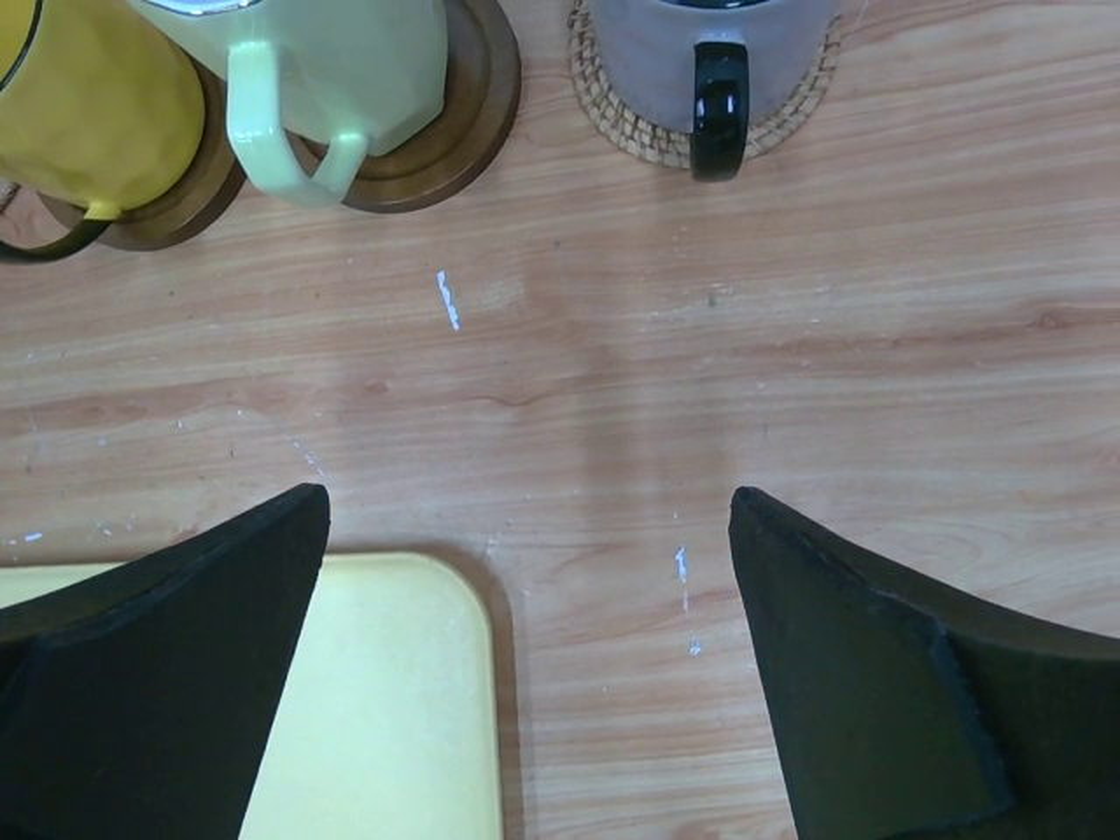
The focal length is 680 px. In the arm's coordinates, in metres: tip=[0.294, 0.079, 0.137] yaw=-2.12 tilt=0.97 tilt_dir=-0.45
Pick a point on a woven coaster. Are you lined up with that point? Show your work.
Woven coaster: pixel (636, 135)
Going straight down, the gripper lands at: (583, 494)
Gap right in the picture ~ 0.023 m
Gap up in the picture ~ 0.143 m
Picture right, in the arm's axes = (cos(yaw), sin(yaw)) = (cos(-2.12), sin(-2.12)) = (-0.522, -0.853)
Picture up, in the arm's axes = (-sin(yaw), cos(yaw)) = (0.853, -0.522)
Move = gap right * picture right + gap up * picture up = 0.023 * (-0.522, -0.853) + 0.143 * (0.853, -0.522) = (0.110, -0.094) m
New position = tip + move = (0.294, 0.079) + (0.110, -0.094) = (0.404, -0.015) m
Length of the move = sqrt(0.110**2 + (-0.094)**2) = 0.145 m
Lined up (within 0.02 m)? 0.145 >= 0.02, so no
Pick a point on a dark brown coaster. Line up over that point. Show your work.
Dark brown coaster: pixel (422, 174)
Going straight down, the gripper lands at: (583, 494)
Gap right in the picture ~ -0.065 m
Gap up in the picture ~ 0.130 m
Picture right, in the arm's axes = (cos(yaw), sin(yaw)) = (cos(-2.12), sin(-2.12)) = (-0.522, -0.853)
Picture up, in the arm's axes = (-sin(yaw), cos(yaw)) = (0.853, -0.522)
Move = gap right * picture right + gap up * picture up = -0.065 * (-0.522, -0.853) + 0.130 * (0.853, -0.522) = (0.145, -0.012) m
New position = tip + move = (0.294, 0.079) + (0.145, -0.012) = (0.439, 0.067) m
Length of the move = sqrt(0.145**2 + (-0.012)**2) = 0.145 m
Lined up already (within 0.02 m)? 0.145 >= 0.02, so no
